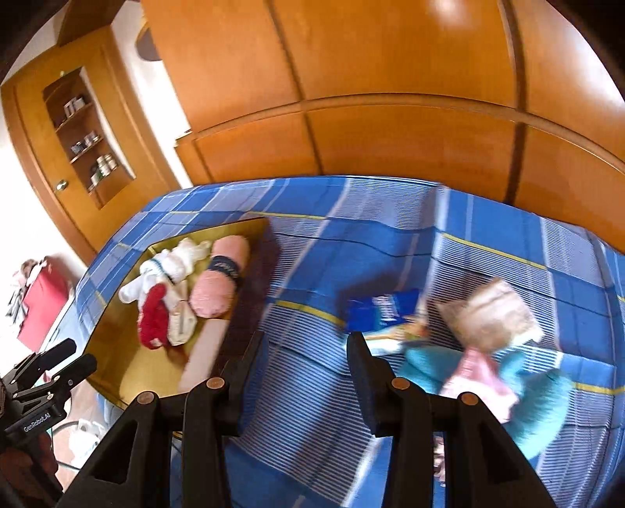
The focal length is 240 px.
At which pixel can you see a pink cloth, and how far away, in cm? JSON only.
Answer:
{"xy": [478, 379], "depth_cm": 10.9}

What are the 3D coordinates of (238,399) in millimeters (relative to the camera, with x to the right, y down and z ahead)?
(-23, 42, 70)

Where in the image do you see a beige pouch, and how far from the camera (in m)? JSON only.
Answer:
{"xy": [494, 316], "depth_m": 0.161}

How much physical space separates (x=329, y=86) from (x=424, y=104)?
0.525 feet

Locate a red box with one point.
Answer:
[43,301]

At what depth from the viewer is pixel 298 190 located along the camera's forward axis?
43.0 centimetres

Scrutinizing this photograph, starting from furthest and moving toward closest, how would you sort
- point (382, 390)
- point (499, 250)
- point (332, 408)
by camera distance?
point (499, 250) → point (332, 408) → point (382, 390)

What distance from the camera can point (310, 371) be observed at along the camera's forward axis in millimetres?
204

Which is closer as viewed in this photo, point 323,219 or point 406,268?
point 406,268

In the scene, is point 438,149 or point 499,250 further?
point 438,149

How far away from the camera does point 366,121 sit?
0.339m

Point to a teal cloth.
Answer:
(539, 399)

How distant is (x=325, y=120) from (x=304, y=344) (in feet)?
1.239

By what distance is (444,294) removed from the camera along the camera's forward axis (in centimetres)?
21.6

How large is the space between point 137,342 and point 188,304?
131 mm

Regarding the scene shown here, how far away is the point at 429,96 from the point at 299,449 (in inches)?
18.02

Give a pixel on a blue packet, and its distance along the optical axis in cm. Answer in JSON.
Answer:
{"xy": [384, 309], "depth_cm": 19.7}

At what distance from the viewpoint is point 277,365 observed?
0.697ft

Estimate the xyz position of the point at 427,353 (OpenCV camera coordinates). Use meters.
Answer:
(0.087, 0.059, 0.152)

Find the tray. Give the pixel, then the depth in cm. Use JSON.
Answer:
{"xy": [113, 352], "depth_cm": 28.2}

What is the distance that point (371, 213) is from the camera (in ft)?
1.094

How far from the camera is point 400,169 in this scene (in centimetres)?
37.6

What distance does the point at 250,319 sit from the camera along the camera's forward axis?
0.234 meters
